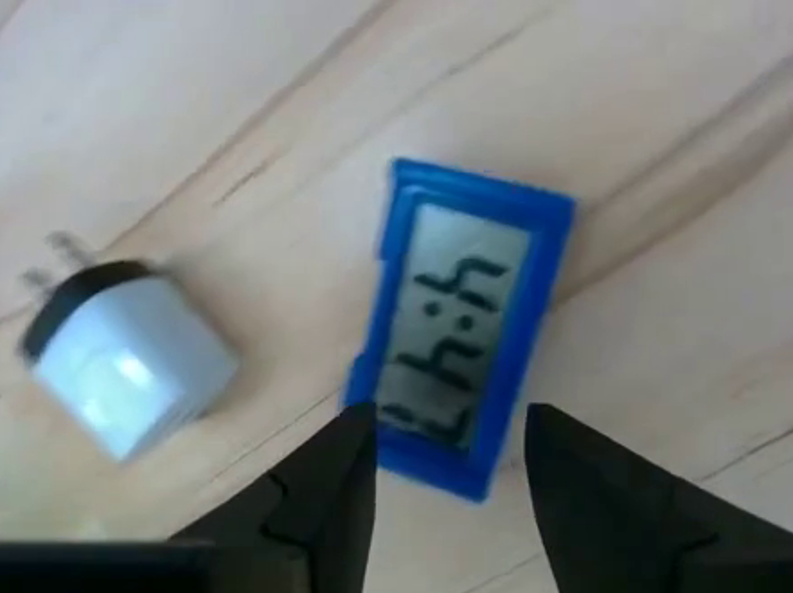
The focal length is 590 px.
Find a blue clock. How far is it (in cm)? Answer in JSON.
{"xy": [475, 234], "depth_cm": 10.8}
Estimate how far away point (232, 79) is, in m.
0.131
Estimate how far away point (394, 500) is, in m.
0.139
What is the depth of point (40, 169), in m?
0.149
